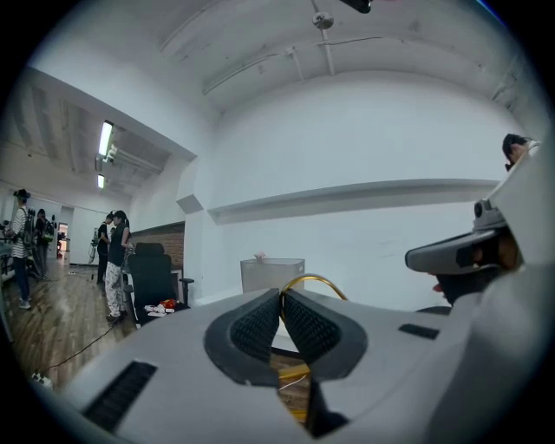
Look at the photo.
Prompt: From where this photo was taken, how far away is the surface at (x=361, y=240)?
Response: 866 millimeters

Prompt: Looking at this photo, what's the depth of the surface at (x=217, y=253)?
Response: 1382 millimeters

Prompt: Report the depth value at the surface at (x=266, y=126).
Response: 1190 millimeters

